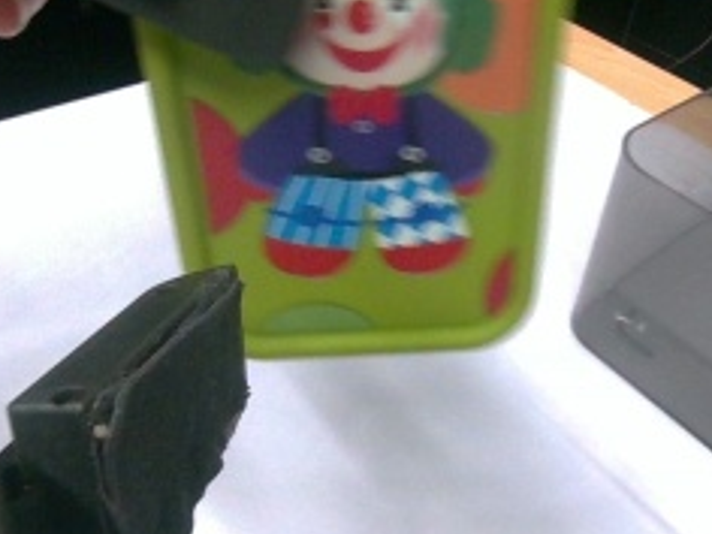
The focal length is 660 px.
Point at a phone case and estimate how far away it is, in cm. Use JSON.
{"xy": [354, 158], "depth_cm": 12.5}
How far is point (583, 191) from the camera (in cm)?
37.9
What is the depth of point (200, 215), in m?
0.128
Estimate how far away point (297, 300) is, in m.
0.139
